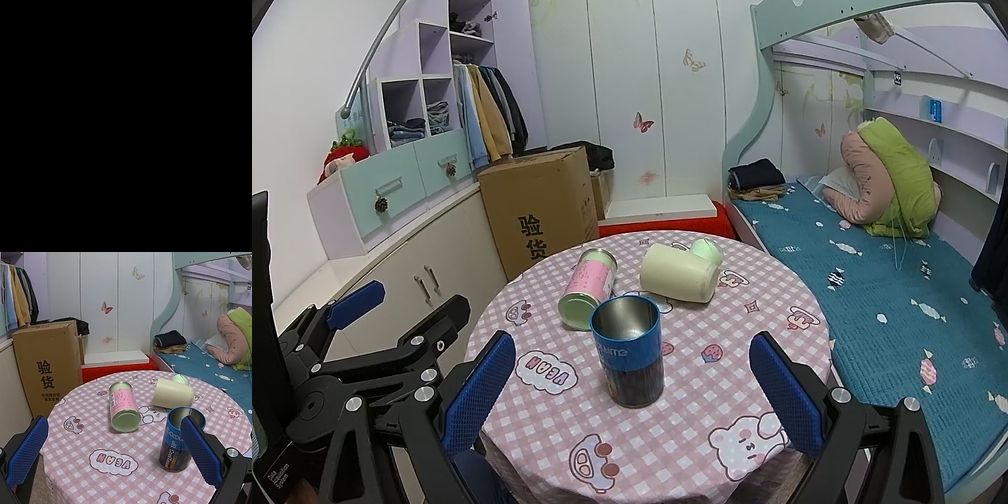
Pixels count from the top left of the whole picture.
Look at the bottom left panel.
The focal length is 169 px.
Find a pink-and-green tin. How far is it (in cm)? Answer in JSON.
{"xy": [123, 407], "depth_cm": 35.3}
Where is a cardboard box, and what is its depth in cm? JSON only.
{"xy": [51, 366], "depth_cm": 111.3}
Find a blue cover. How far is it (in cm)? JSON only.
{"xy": [251, 385], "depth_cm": 99.0}
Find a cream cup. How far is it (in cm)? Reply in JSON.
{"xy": [173, 396], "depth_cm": 40.4}
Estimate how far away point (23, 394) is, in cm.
115.8
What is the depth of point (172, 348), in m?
1.614
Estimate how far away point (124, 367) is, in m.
1.553
